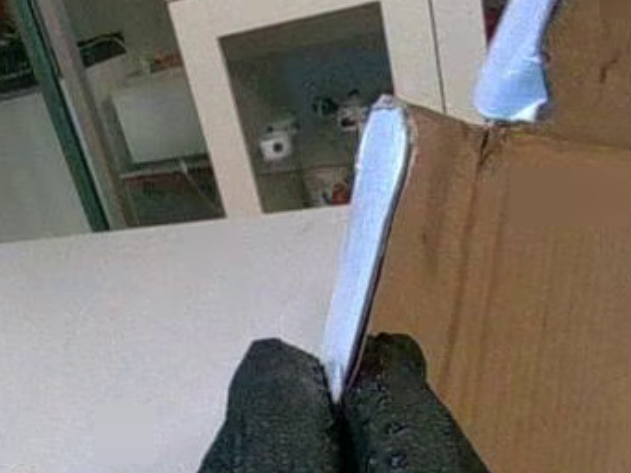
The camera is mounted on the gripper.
In terms of distance from the camera, does the spot at (416, 0) exceed the cardboard at (591, 295)?
Yes.
Which is further off, the spot at (585, 99) or the spot at (186, 4)?
The spot at (186, 4) is further away.
distance camera the spot at (496, 145)
Measure in cm.
It's roughly 12.7 cm from the lens.
